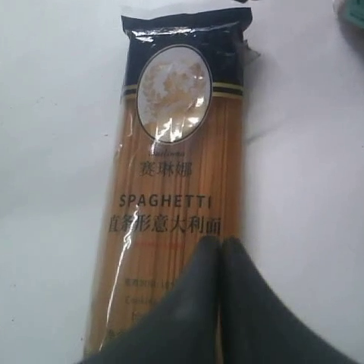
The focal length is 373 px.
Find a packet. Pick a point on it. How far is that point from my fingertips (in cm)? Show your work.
Where the fingertips would meet: at (219, 265), depth ~ 12.0 cm
Packet: at (178, 190), depth ~ 22.9 cm
Ahead = object depth - fingertip depth = 22.9 - 12.0 = 10.9 cm
Right of the fingertips ~ -2.6 cm
Down from the fingertips ~ -1.7 cm
Straight-line distance = sqrt(ahead**2 + right**2 + down**2) = sqrt(10.9**2 + (-2.6)**2 + (-1.7)**2) = 11.3 cm
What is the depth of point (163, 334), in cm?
6.7
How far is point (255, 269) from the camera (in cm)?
9.5
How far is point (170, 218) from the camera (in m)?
0.22
